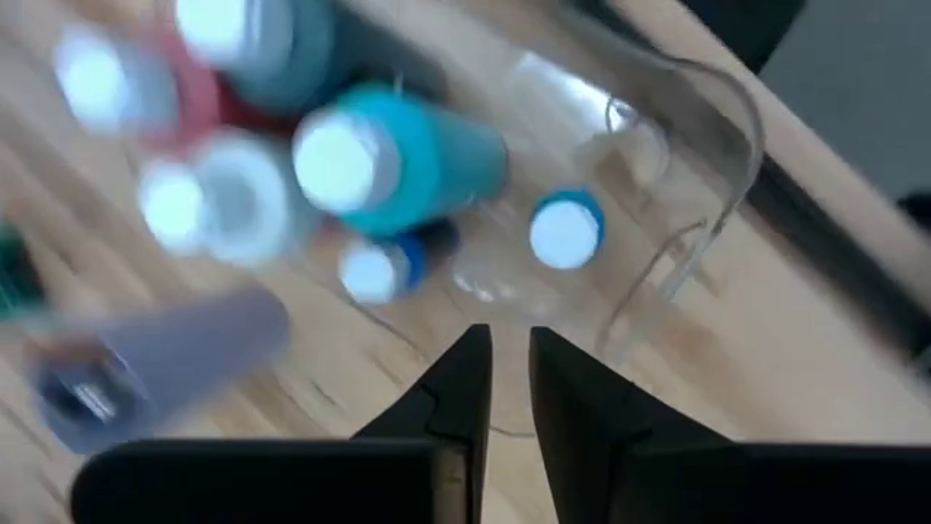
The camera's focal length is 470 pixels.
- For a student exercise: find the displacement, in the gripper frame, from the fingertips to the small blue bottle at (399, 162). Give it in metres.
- 0.033 metres to the left; 0.032 metres up; 0.069 metres forward
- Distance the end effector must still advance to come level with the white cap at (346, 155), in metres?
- 0.053 metres
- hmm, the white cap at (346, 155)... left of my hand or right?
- left
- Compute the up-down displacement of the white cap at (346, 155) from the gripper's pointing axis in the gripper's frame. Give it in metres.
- 0.037 metres up
